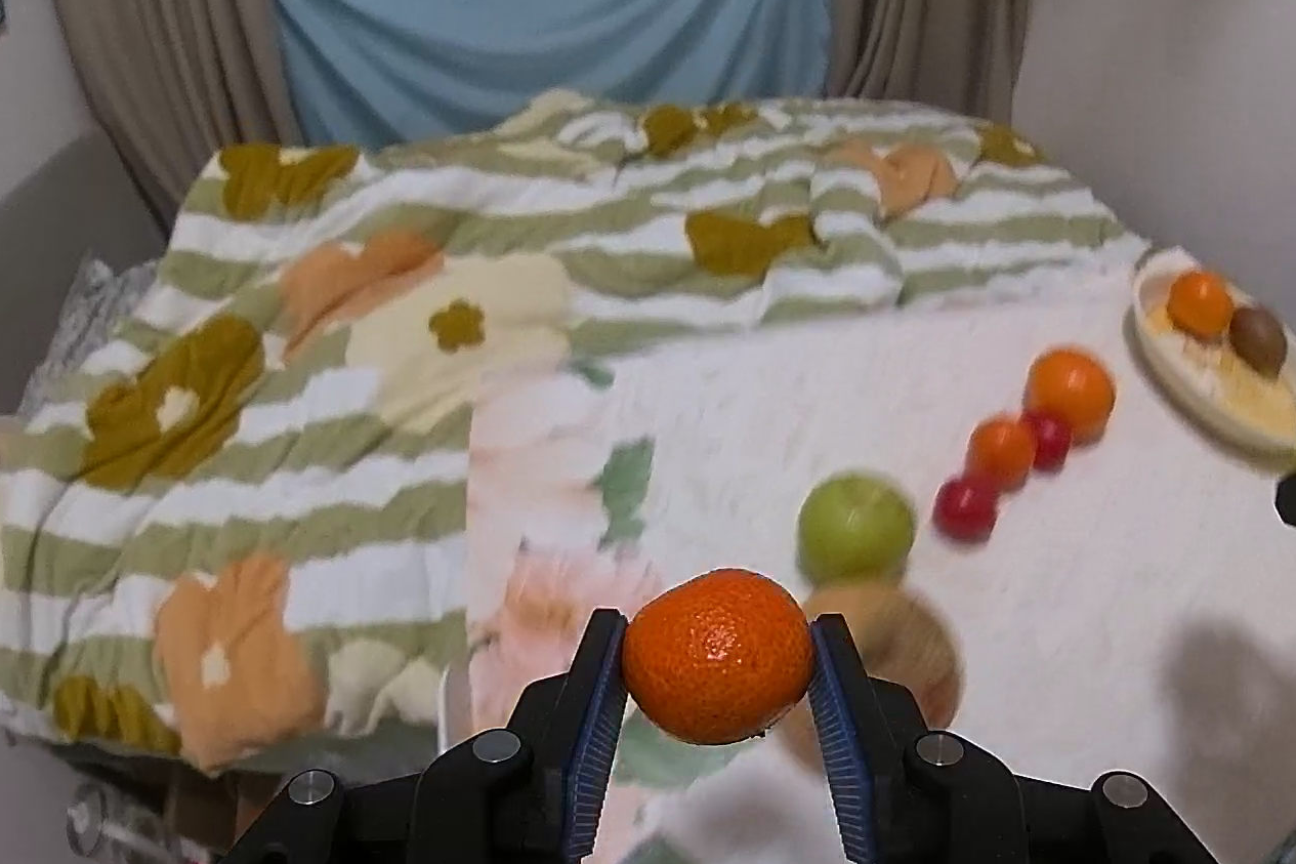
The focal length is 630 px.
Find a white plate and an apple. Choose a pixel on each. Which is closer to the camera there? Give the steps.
White plate: at (1187, 388), depth ≈ 33.9 cm
Apple: at (858, 528), depth ≈ 25.6 cm
Depths: 25.6 < 33.9
Closer to the camera: apple
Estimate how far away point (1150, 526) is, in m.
0.300
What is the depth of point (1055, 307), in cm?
42.9
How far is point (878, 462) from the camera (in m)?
0.335
